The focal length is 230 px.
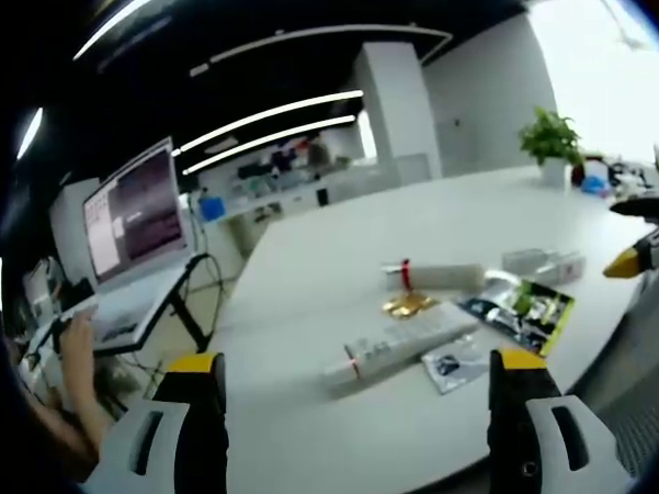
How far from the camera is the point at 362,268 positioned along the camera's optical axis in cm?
45.5

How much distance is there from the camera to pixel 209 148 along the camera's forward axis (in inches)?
170.47

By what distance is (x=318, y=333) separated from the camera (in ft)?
1.018

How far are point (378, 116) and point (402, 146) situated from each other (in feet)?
1.571

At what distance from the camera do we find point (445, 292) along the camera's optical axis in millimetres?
307

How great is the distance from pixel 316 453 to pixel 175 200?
448 mm

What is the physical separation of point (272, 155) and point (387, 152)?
293.3cm

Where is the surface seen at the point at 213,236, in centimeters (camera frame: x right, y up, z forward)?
(-133.7, 12.7, 243.5)

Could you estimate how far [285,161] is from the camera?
472.4 centimetres

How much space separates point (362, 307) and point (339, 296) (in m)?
0.057

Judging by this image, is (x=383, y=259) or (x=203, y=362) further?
(x=383, y=259)

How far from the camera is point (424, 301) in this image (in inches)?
11.97

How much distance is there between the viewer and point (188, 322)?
512mm

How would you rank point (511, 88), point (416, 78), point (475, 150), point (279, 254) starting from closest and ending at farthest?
point (279, 254) → point (511, 88) → point (416, 78) → point (475, 150)

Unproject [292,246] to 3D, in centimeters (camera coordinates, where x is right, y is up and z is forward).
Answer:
(-11.4, 0.2, 71.0)

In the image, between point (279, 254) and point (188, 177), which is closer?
point (279, 254)

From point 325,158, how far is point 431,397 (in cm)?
416.4

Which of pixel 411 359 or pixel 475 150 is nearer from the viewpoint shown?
pixel 411 359

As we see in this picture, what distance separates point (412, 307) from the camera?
0.300 metres

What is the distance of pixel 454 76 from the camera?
85.26 inches

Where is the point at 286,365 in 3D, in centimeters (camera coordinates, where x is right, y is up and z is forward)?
(-5.7, -14.9, 26.6)

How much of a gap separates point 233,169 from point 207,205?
101.99 inches

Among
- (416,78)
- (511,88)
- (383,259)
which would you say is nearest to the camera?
(383,259)
